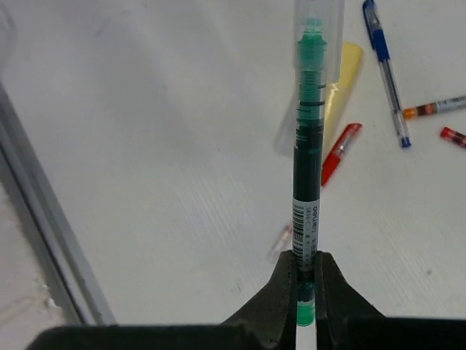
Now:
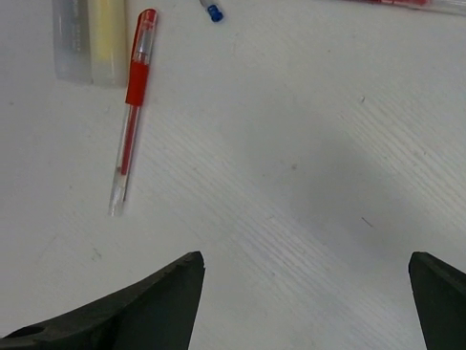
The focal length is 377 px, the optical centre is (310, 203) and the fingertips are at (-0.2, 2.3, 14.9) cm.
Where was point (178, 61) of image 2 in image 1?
[364, 165]
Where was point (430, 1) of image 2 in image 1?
out of view
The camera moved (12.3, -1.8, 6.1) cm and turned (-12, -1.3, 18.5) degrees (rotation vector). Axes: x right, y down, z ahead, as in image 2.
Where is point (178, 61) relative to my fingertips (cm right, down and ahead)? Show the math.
In image 1: (364, 165)
Lens distortion: small
Corrected for the turn = (364, 165) rotated by (12, 1.3, -18.5) degrees = (347, 66)
Shift in x = 347 - 178 = 169 px
Pixels from centre = 347 - 310 = 37 px
Depth = (focal length × move right - pixels from centre × move ahead) / shift = (377 × 12.3 - 37 × 6.1) / 169 = (4637.1 - 225.7) / 169 = 4411.4 / 169 = 26.1 cm
Right of the camera ≈ -9.3 cm
Down from the camera ≈ -9.9 cm
Offset = (right, down, depth) - fingertips = (-9.3, -9.9, 26.1) - (-0.2, 2.3, 14.9) = (-9.1, -12.2, 11.2) cm
Between the fingers? no
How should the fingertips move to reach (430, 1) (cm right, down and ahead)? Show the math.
In image 1: out of view, so can't triangulate
Estimated depth ≈ 23.5 cm
Right of the camera ≈ 7.6 cm
Down from the camera ≈ -12.7 cm
Offset = (right, down, depth) - fingertips = (7.6, -12.7, 23.5) - (-0.2, 2.3, 14.9) = (7.8, -15.0, 8.6) cm
Between the fingers? no
